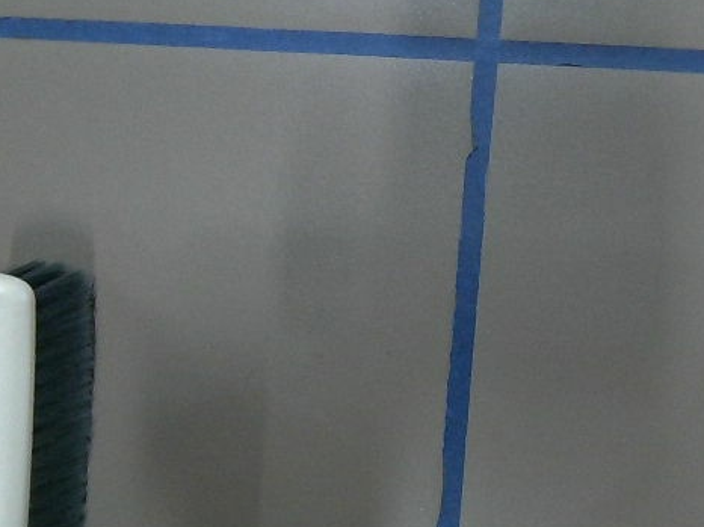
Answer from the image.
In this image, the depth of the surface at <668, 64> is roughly 29.5 cm.
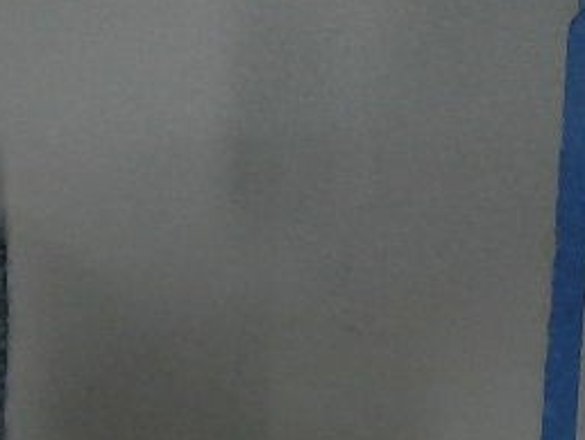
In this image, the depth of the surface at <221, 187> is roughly 31.0 cm.
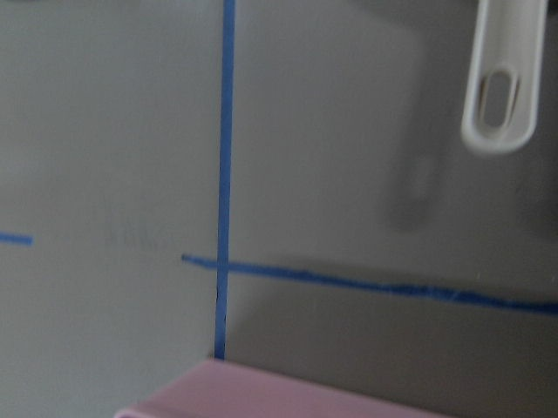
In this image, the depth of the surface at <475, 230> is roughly 27.7 cm.
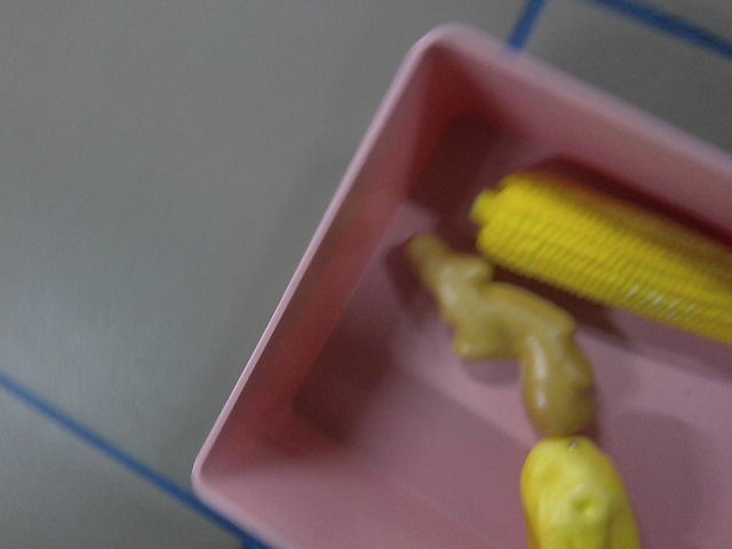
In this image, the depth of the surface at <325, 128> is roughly 32.0 cm.
